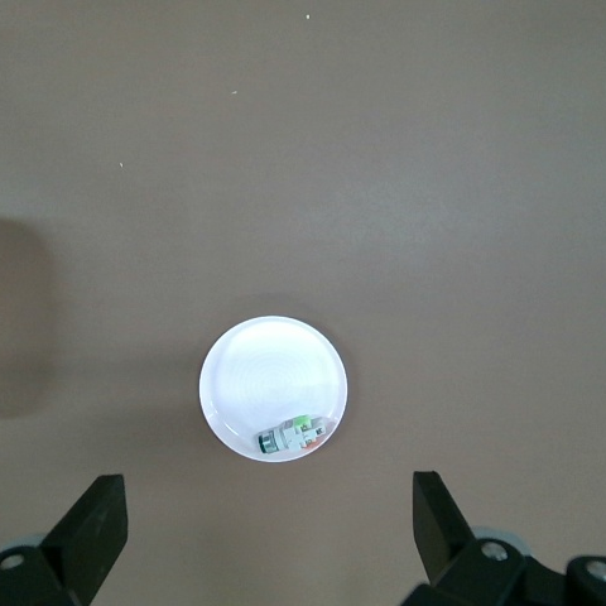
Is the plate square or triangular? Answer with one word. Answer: Round
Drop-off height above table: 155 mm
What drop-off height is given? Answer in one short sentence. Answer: The drop-off height is 155 mm above the table.
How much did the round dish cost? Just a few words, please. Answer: Can't tell from the photo.
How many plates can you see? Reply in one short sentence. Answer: There is one plate.
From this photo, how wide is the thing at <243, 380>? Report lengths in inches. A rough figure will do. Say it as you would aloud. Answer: seven inches
